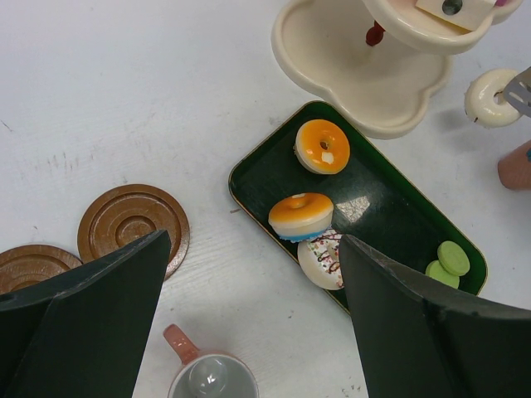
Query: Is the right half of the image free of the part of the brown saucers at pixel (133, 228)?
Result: Yes
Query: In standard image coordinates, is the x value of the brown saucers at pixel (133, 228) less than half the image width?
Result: Yes
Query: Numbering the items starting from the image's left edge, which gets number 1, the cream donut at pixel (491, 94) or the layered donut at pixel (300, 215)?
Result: The layered donut
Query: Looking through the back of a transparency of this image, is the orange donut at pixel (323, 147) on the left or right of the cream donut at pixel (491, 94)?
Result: Right
